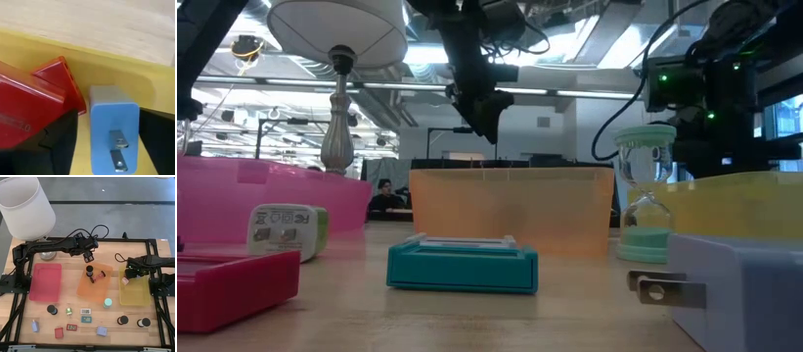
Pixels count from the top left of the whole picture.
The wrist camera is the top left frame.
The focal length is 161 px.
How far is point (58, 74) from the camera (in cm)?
10.9
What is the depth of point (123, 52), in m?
0.14
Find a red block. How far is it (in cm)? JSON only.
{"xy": [1, 108], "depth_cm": 8.6}
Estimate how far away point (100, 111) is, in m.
0.09
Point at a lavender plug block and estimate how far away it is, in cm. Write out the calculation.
Pixel: (114, 122)
Edge pixels: (90, 131), (139, 130)
Span in pixels = √((139 - 90)² + (131 - 130)²) = 49 px
Actual span ≈ 2.7 cm
Distance from the camera = focal length · actual span / span in pixels = 161 · 2.7 / 49 = 8.9 cm
